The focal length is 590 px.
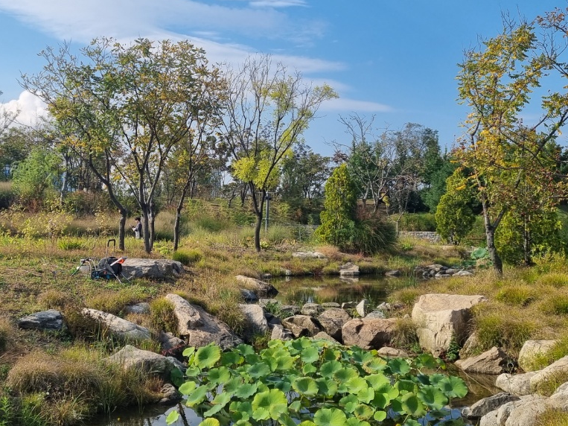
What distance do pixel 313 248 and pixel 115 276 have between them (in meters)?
15.2

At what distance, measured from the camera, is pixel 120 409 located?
7.50 meters

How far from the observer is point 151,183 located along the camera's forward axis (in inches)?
758

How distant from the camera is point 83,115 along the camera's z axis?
50.0ft

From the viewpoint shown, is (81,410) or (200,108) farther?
(200,108)

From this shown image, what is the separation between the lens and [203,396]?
753 cm

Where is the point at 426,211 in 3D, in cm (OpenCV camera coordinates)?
(977, -9, 4287)

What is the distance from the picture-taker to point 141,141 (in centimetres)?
1655

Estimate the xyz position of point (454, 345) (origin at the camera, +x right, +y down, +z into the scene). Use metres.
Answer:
(2.98, 2.38, 10.91)

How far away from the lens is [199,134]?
68.4 feet

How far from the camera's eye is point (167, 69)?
1598cm

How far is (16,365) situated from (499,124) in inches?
376

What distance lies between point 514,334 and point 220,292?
5.72 metres

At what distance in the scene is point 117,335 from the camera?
9.20 metres

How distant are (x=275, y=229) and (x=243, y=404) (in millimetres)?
21933

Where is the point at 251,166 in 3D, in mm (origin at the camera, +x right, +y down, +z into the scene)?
(-1513, -2091, 26539)

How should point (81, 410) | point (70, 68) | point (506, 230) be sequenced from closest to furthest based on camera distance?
point (81, 410) → point (70, 68) → point (506, 230)

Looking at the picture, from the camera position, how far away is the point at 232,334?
10839 millimetres

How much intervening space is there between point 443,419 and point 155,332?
15.4 ft

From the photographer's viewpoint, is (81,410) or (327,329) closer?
(81,410)

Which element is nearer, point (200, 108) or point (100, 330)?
point (100, 330)

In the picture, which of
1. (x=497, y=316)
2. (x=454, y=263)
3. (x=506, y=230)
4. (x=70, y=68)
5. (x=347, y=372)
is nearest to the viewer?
(x=347, y=372)

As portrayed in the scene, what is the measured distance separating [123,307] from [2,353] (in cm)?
293
